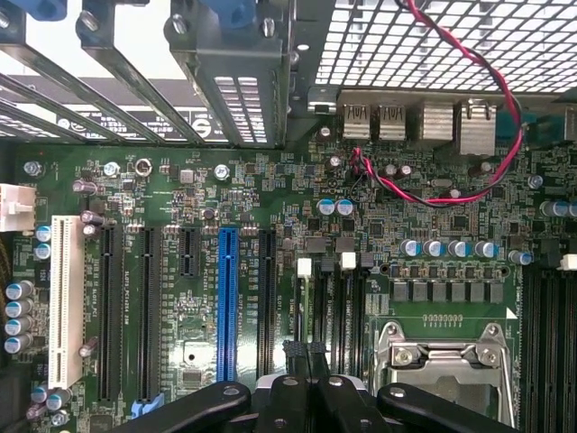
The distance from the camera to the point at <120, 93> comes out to 5 inches.
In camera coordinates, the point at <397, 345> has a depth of 7 inches.
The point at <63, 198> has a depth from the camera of 7 inches.
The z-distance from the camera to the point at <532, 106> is 7 inches.
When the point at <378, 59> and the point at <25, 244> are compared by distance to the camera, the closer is the point at <378, 59>.
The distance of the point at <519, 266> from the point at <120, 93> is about 8 inches.
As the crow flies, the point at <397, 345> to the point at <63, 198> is 8 inches.
